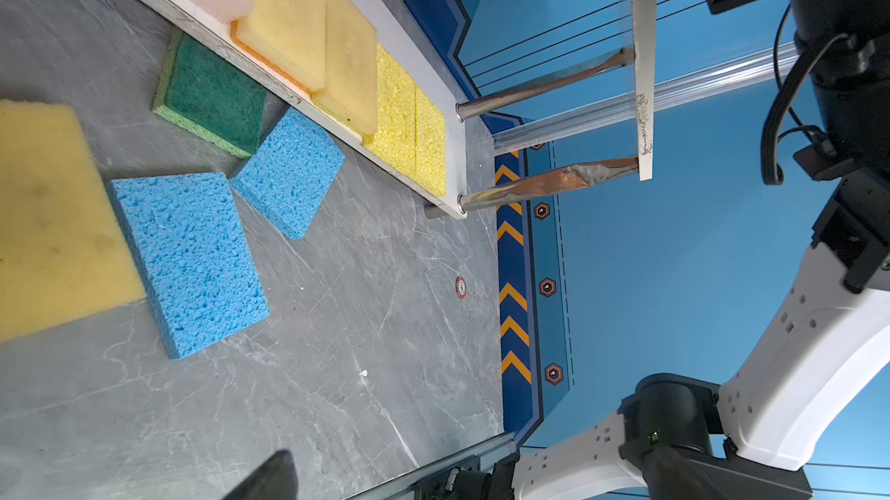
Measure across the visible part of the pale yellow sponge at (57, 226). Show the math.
Actual size ~ 11.9 cm
Edges: (57, 105), (57, 324)
Apparent size = 324 - 105 = 219 px
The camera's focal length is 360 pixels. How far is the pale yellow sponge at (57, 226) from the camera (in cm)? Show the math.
Depth = focal length * actual size / apparent size = 360 * 11.9 / 219 = 19.6 cm
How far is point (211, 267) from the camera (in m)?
0.28
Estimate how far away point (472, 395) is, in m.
0.69
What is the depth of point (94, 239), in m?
0.22
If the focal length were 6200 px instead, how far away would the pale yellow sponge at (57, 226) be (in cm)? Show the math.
Depth = focal length * actual size / apparent size = 6200 * 11.9 / 219 = 336.9 cm
